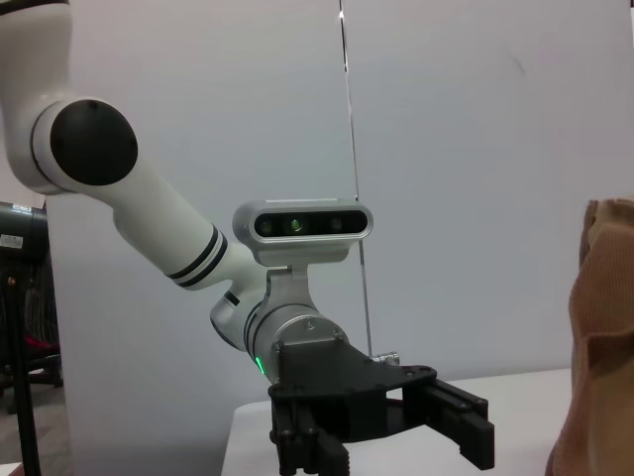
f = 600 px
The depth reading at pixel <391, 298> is 85.6cm.
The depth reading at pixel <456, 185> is 84.0cm.
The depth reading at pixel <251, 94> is 82.5cm.
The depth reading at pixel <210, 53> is 82.1cm.
